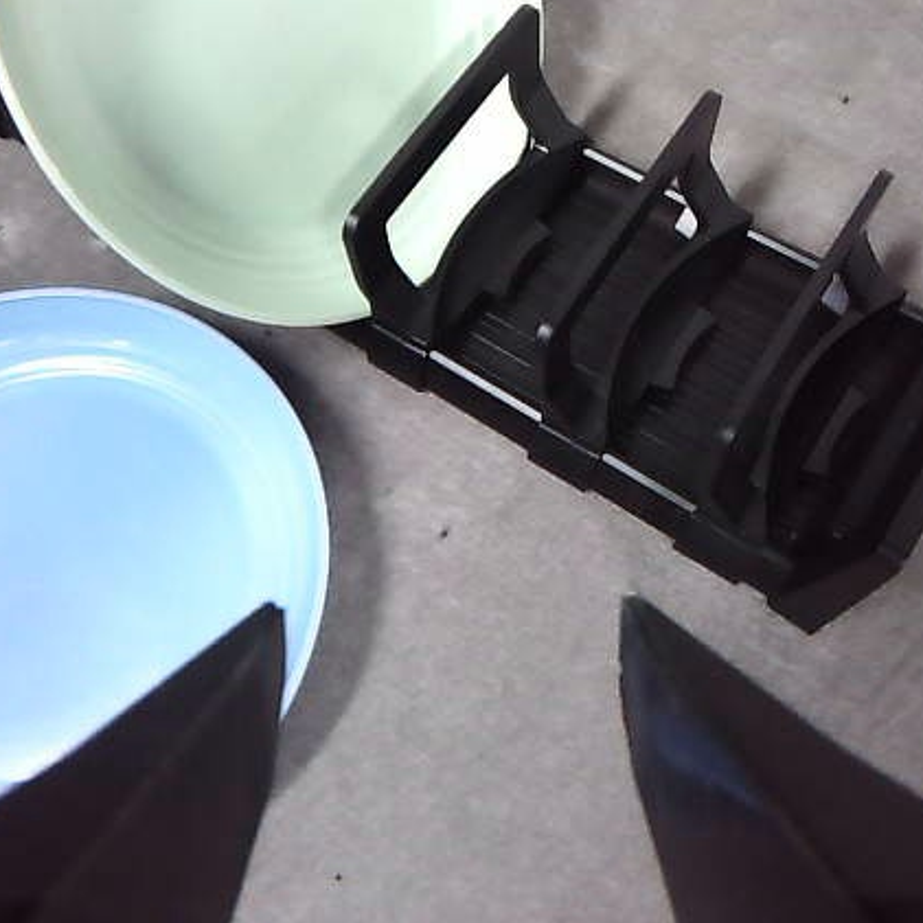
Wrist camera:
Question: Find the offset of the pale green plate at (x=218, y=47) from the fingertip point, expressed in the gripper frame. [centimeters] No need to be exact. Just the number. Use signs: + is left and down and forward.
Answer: [+7, -6, +23]

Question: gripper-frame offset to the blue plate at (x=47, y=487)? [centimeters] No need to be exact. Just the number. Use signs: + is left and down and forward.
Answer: [+14, +8, +20]

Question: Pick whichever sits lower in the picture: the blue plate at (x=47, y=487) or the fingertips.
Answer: the fingertips

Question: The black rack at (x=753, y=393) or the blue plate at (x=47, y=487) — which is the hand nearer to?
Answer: black rack

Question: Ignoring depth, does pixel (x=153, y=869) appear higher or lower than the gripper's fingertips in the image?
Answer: lower

